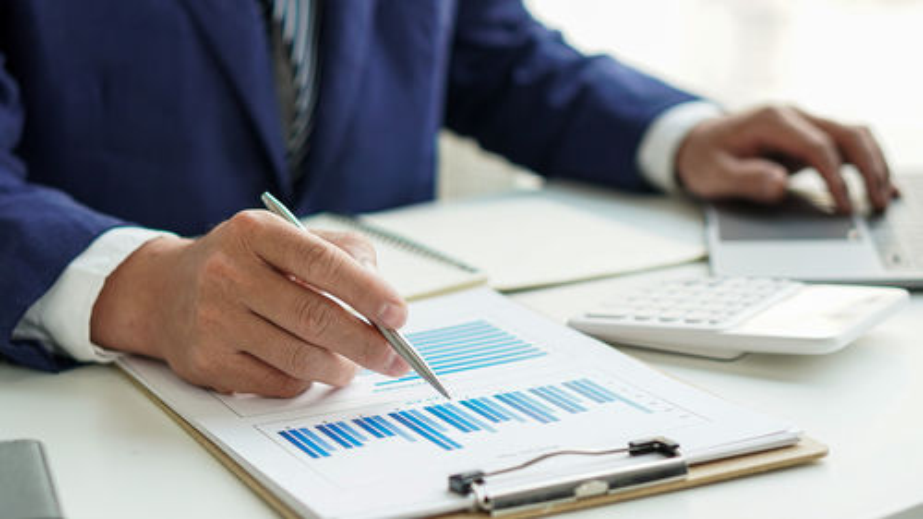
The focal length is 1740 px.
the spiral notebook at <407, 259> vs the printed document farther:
The spiral notebook.
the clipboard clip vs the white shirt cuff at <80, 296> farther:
The white shirt cuff.
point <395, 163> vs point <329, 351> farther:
Point <395, 163>.
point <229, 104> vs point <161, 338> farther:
Point <229, 104>.
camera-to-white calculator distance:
86.6 cm.
